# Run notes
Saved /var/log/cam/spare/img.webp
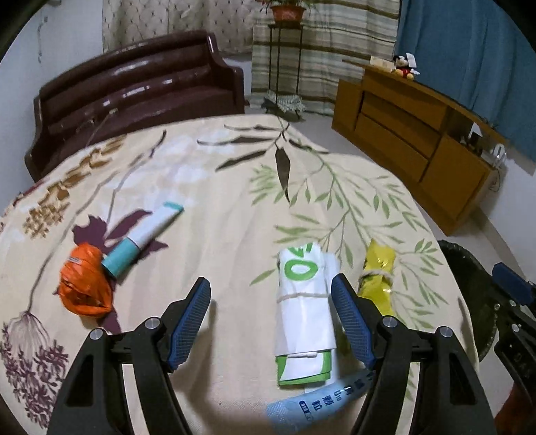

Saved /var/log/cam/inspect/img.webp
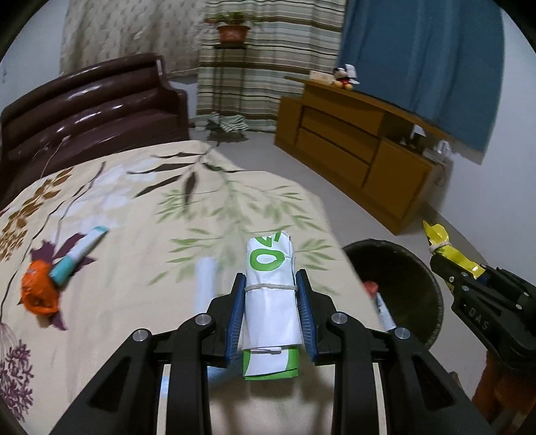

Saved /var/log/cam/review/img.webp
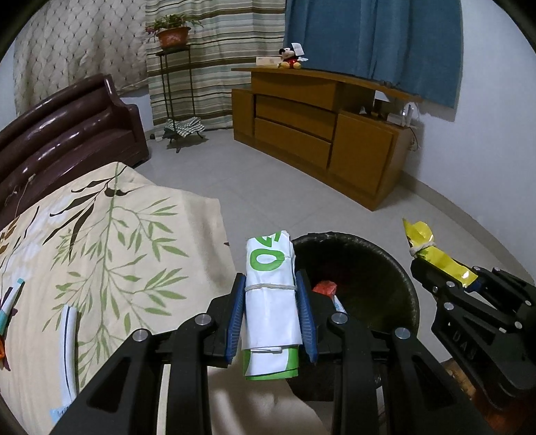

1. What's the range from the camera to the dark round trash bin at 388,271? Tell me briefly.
It's roughly 28.1cm from the lens.
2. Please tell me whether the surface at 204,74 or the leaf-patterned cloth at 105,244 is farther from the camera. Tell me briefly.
The surface at 204,74 is further.
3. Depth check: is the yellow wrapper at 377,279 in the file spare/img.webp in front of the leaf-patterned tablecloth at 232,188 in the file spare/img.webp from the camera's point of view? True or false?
true
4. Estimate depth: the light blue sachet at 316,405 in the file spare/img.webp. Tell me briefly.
It's roughly 7.7cm from the lens.
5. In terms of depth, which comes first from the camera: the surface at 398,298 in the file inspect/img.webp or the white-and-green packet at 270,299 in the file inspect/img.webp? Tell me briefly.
It's the white-and-green packet at 270,299 in the file inspect/img.webp.
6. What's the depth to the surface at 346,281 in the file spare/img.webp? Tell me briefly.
Roughly 10.2cm.
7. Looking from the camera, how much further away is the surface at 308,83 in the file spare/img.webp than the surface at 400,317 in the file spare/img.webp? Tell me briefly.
Something like 162.8cm.
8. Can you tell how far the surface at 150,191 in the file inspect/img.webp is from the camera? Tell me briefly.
I'd estimate 25.1cm.
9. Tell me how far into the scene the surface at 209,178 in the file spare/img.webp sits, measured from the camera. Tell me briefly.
Roughly 21.5cm.
